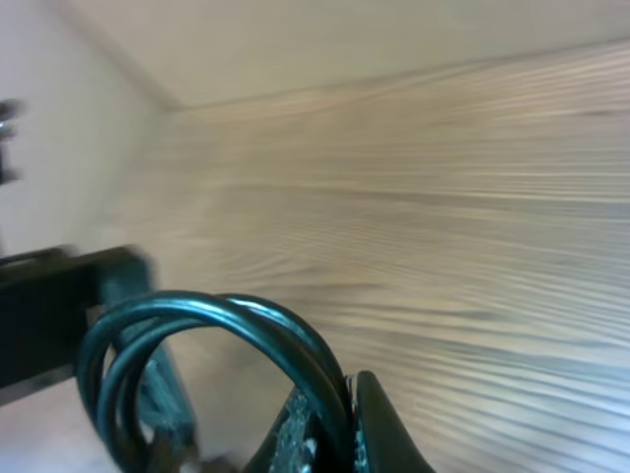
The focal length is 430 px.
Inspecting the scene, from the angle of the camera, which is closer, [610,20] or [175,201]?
[610,20]

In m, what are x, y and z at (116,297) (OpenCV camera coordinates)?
(-0.080, 0.025, 0.179)

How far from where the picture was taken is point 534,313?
0.273 metres

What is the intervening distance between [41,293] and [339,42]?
44.6cm

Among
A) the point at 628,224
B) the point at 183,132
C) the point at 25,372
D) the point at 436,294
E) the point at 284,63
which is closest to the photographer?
the point at 25,372

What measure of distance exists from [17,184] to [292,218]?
608 mm

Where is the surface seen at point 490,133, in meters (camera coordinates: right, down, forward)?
(0.159, -0.094, 0.374)

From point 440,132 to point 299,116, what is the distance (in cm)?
25.1

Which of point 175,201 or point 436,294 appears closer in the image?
point 436,294

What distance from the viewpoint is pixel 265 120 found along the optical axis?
0.665m

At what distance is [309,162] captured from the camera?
532 mm

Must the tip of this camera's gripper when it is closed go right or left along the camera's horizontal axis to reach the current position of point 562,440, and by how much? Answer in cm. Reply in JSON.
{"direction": "right", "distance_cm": 13.3}

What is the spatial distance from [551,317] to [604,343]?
0.110ft

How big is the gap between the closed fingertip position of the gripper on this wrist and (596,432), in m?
0.209

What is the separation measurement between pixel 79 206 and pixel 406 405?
0.815 m

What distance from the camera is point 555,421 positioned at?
0.237m

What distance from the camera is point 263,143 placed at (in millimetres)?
633

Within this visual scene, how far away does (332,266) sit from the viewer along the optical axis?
0.415 metres

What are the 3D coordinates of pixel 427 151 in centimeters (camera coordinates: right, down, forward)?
(11.1, -8.3, 41.1)

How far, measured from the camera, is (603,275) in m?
0.257

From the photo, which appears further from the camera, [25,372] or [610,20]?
[610,20]

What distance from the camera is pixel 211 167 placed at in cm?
70.0

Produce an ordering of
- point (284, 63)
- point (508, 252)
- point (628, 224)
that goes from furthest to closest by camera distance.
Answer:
point (284, 63), point (508, 252), point (628, 224)

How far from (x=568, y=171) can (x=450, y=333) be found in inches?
5.98

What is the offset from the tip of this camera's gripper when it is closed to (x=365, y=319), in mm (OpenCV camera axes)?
(35, 36, 264)

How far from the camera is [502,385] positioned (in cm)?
26.5

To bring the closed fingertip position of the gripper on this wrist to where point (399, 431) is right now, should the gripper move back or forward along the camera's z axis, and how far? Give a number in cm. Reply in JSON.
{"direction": "back", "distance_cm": 2.9}
